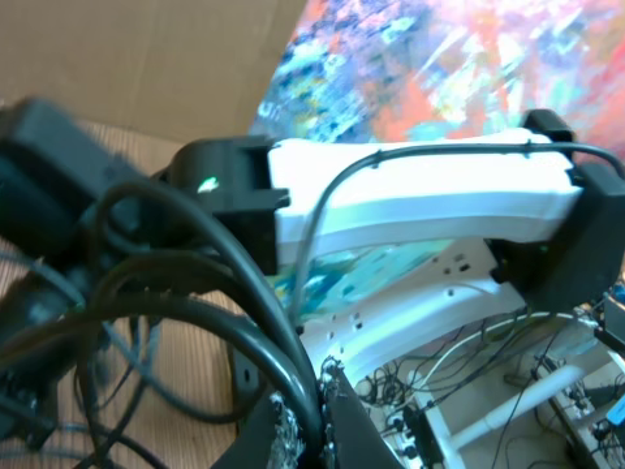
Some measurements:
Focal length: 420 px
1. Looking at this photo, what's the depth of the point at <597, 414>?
2.182 m
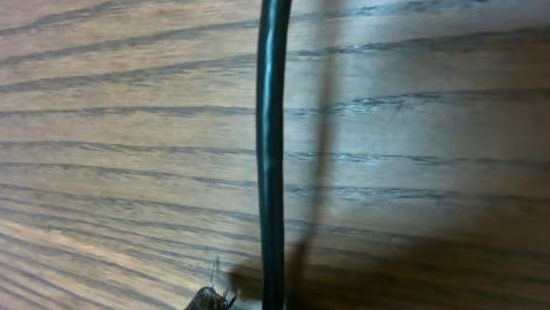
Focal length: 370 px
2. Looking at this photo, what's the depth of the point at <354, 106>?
0.081 m
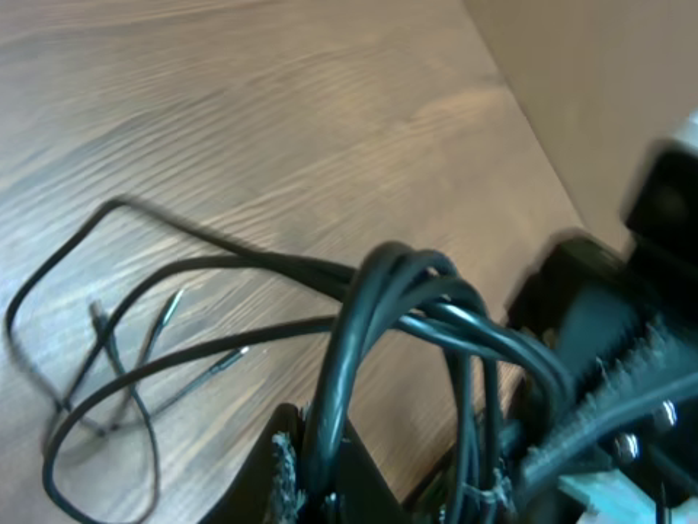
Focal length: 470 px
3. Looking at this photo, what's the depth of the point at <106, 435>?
0.372 m
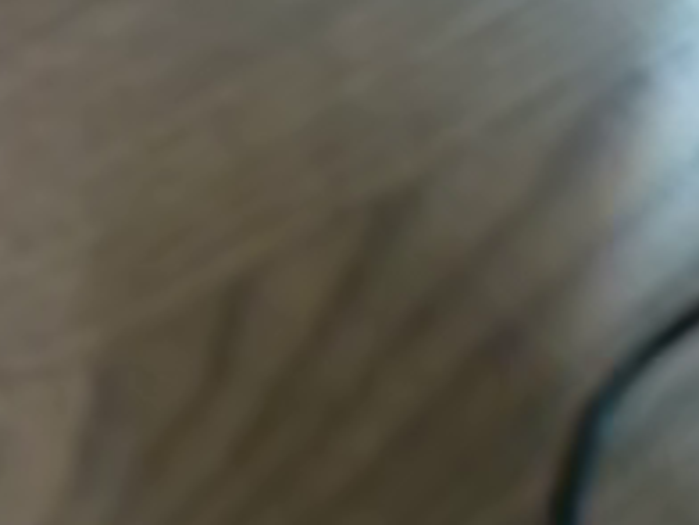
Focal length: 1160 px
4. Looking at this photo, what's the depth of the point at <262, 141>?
0.229 m
